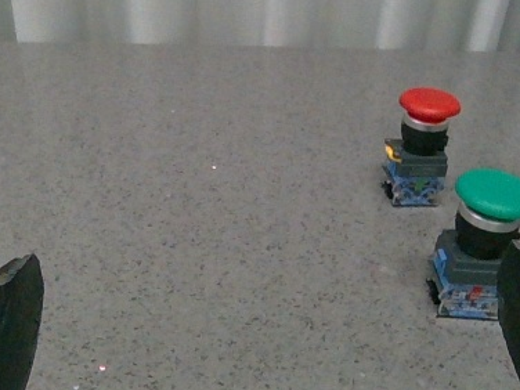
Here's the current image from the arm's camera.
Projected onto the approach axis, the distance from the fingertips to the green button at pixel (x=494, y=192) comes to 5.6in.
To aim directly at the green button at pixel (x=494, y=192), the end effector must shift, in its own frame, down.
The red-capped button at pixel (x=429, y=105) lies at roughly 13.7in from the camera.
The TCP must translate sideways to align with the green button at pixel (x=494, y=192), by 5.1in right.
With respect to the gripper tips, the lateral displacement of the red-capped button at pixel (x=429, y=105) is 5.1in right.
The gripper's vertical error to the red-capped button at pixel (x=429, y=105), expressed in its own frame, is 3.1in down.
